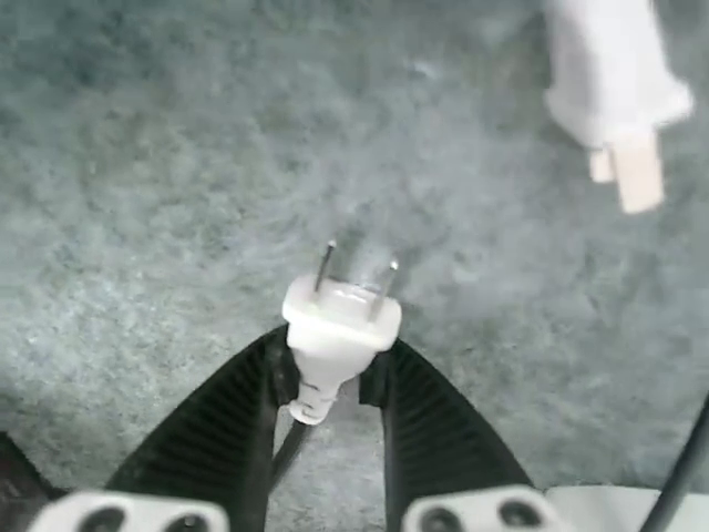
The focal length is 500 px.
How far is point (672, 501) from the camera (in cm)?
12.1
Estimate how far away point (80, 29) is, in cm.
7.9
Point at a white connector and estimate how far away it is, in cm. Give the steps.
Location: (343, 324)
Opposite edges: (289, 288), (369, 363)
Size in pixels = √((369 − 289)² + (363 − 288)²) = 110 px
True size ≈ 2.5 cm
Distance = focal length × true size / size in pixels = 500 × 2.5 / 110 = 11.4 cm
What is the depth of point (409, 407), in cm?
10.0
